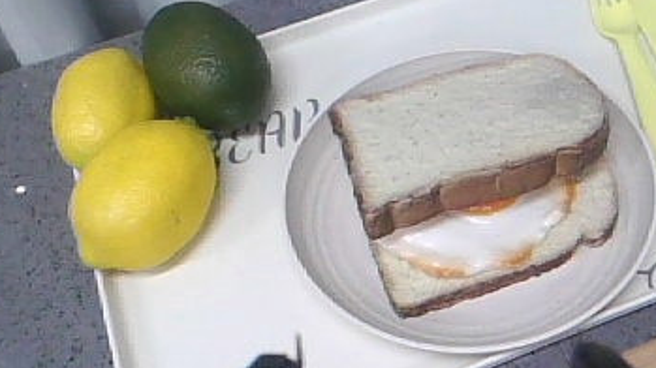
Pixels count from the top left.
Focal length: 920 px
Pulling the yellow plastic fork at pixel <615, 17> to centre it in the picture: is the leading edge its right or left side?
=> Left.
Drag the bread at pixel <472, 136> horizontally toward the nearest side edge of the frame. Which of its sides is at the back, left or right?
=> Left.
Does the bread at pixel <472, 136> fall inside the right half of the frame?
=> Yes.
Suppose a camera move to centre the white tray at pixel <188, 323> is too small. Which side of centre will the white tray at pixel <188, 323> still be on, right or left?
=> Left.
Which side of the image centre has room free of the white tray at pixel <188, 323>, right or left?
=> Right.
